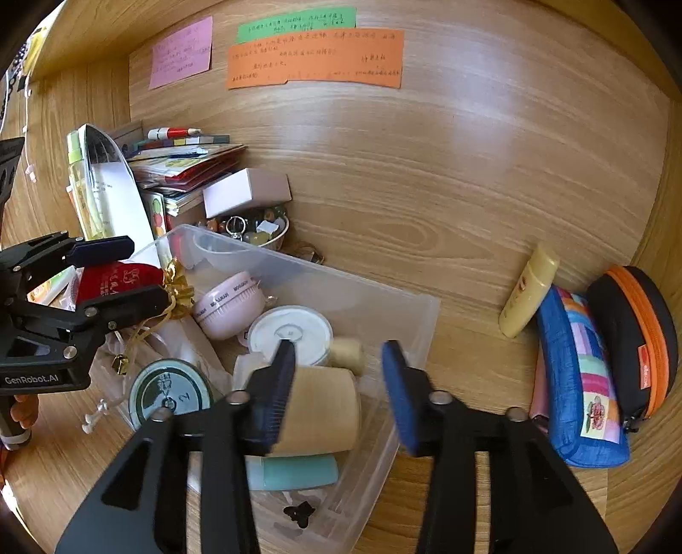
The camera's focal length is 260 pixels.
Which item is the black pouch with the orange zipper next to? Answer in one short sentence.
It is next to the blue pouch with colourful patches.
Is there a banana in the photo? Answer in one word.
No
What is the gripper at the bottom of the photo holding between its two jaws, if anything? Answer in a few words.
Nothing, its jaws are open
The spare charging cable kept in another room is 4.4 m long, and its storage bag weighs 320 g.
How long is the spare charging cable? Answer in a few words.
4.4 m
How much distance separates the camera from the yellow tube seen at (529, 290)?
about 7.9 inches
